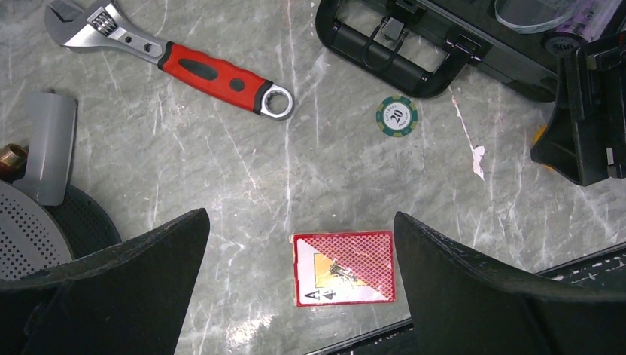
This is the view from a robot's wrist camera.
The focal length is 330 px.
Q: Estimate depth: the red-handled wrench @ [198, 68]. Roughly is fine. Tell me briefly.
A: Roughly 305 mm from the viewpoint.
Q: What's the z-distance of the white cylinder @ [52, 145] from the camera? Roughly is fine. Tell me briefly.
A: 303 mm from the camera.
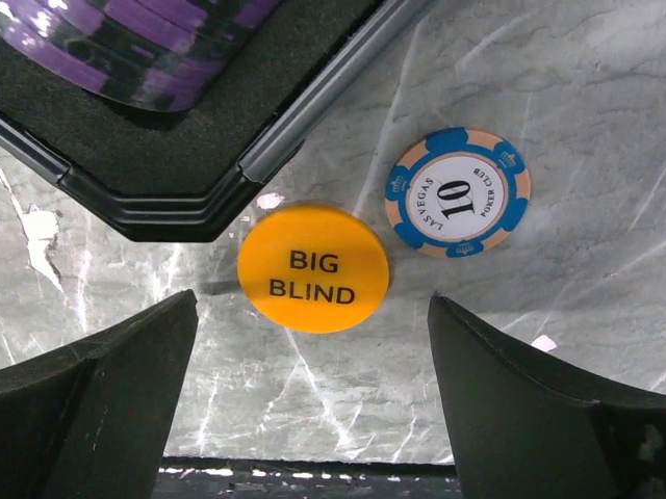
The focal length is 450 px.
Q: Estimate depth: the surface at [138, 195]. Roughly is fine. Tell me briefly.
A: Roughly 79 mm from the viewpoint.
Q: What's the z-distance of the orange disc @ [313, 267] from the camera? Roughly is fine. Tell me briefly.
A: 144 mm from the camera.
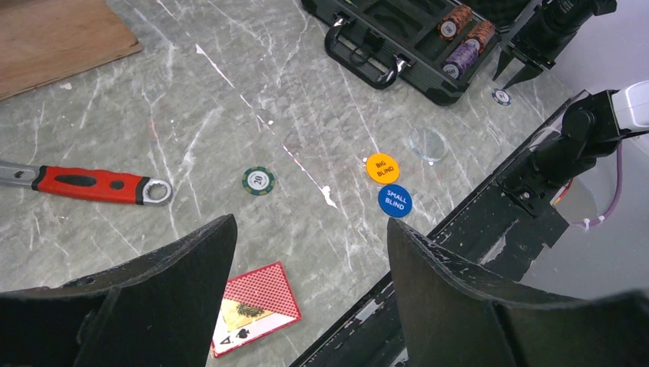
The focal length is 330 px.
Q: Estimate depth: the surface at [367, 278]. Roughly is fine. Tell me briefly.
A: Roughly 394 mm from the viewpoint.
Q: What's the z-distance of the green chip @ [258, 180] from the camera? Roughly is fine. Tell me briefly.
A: 418 mm from the camera.
